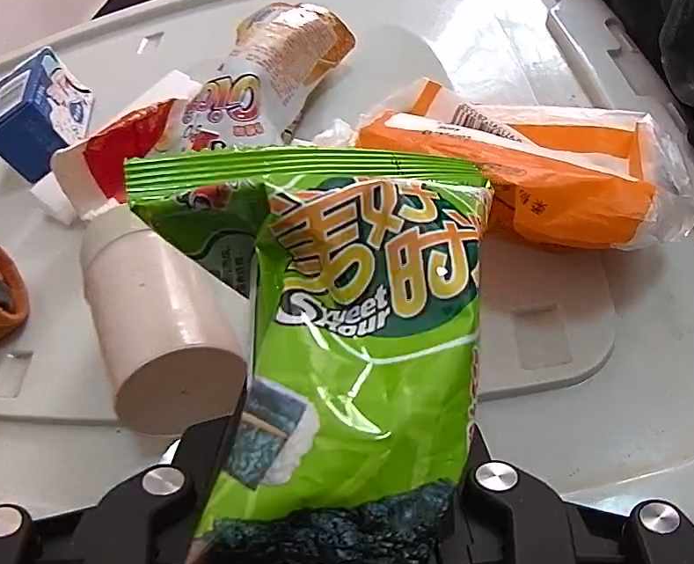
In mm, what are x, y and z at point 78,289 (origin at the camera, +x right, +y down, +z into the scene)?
(-128, 5, 238)

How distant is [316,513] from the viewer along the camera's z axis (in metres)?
0.066

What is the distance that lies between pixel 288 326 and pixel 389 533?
0.033 m

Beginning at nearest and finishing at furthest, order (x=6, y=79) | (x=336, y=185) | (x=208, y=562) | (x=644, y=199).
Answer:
(x=208, y=562) < (x=336, y=185) < (x=644, y=199) < (x=6, y=79)

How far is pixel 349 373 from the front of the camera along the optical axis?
0.245ft

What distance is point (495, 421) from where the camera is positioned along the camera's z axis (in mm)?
168

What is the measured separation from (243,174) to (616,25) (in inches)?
11.63

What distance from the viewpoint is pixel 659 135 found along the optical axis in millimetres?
173

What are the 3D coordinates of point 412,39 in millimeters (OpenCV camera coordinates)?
(41, -149, 308)

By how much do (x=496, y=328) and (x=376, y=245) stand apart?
0.376 ft

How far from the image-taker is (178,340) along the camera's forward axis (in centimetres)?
15.0

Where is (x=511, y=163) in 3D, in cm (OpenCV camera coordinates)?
(5.1, -3.6, 15.9)

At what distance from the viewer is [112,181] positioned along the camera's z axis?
0.261m

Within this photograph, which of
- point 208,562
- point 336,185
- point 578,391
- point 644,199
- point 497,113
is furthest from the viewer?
point 497,113

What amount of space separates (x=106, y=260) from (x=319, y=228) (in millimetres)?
120

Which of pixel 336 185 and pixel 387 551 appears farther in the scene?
pixel 336 185

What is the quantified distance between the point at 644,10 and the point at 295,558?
0.335 meters

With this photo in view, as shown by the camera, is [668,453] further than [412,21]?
No

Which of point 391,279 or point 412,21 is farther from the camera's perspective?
point 412,21

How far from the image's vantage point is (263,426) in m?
0.073

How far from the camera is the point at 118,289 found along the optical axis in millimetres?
166

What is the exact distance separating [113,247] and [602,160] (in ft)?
0.594

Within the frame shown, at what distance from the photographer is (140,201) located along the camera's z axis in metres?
0.098
